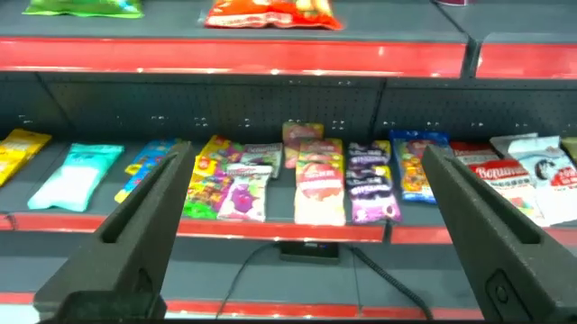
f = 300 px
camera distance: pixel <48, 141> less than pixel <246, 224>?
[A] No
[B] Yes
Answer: [A] No
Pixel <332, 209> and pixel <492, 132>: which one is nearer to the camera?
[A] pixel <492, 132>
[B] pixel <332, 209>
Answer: [B] pixel <332, 209>
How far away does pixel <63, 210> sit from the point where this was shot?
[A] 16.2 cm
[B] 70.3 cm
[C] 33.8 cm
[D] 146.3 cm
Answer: [B] 70.3 cm
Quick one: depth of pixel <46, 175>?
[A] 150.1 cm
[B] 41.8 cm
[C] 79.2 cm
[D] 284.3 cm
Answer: [C] 79.2 cm
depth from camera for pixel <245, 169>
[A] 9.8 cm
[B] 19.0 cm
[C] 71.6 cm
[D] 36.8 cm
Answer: [C] 71.6 cm
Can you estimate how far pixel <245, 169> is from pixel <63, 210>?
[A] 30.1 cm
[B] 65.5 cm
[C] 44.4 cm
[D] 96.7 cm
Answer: [C] 44.4 cm
